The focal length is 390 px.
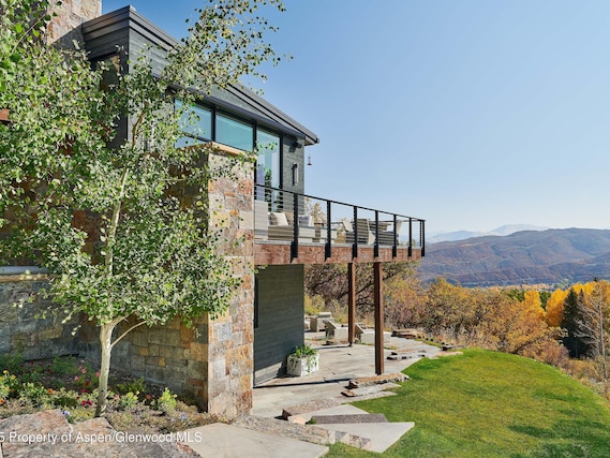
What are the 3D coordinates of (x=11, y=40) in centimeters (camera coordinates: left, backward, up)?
(246, -330, 158)

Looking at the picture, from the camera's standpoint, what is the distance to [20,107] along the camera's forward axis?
3.88 metres

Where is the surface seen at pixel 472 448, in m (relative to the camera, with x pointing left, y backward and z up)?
(-2.87, -6.67, -3.77)

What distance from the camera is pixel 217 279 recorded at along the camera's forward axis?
217 inches

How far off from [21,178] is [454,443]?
775 cm

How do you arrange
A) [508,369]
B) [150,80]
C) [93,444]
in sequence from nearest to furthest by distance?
[93,444] < [150,80] < [508,369]

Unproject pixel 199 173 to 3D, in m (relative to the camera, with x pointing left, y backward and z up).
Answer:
(1.54, -5.74, 0.82)

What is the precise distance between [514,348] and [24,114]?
29.5 m

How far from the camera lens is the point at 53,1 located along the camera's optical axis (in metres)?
8.00

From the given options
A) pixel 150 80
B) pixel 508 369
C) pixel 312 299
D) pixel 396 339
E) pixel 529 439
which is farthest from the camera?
pixel 312 299

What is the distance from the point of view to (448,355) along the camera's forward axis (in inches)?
554

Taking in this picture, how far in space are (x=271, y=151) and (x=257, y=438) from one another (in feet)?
28.2

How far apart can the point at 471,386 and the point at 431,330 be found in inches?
599

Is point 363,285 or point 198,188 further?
point 363,285

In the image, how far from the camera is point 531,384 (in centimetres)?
1126

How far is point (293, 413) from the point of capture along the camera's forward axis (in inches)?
309

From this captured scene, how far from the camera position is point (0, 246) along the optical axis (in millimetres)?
4846

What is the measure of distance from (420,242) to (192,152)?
1019cm

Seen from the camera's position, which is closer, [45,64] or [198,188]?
[45,64]

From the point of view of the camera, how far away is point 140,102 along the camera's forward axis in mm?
5390

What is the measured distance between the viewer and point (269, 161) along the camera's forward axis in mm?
12129

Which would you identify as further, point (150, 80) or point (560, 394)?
point (560, 394)

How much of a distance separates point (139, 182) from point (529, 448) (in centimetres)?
795
